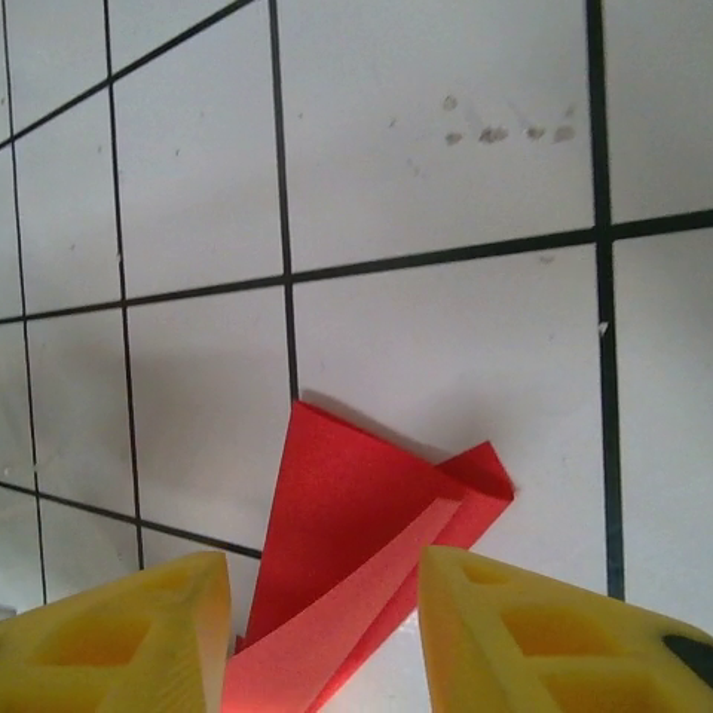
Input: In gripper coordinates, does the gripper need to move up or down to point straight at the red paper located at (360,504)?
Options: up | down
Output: down
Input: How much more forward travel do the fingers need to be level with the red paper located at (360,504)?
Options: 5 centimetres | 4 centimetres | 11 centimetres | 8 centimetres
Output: 8 centimetres
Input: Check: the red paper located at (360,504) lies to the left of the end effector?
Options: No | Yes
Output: No
